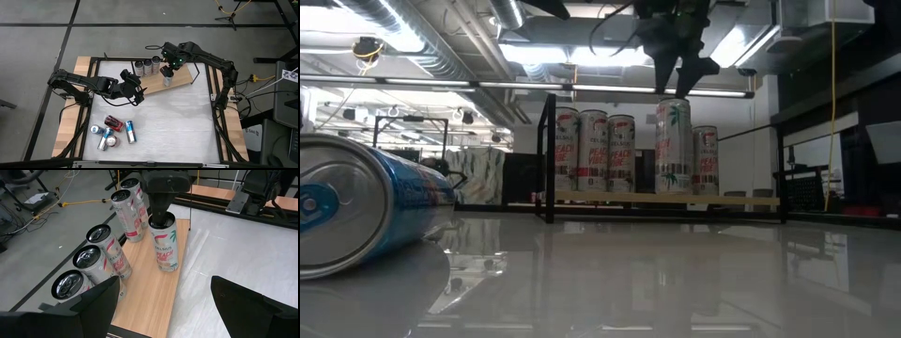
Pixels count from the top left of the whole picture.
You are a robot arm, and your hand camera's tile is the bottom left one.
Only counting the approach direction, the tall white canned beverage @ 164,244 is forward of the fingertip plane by 21 cm.
